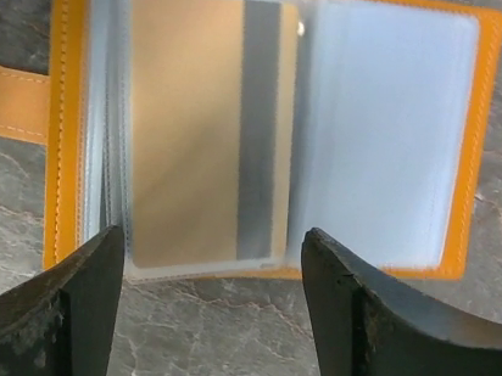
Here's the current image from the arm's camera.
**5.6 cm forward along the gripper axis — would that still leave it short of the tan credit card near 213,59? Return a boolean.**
false

